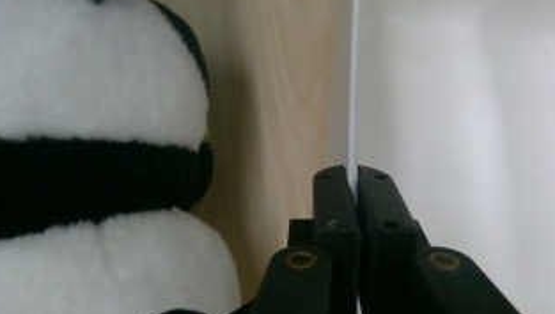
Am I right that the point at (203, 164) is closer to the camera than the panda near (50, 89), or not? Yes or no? no
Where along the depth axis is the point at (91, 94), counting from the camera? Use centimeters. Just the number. 13.8
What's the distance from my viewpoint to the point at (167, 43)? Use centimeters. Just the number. 16.2
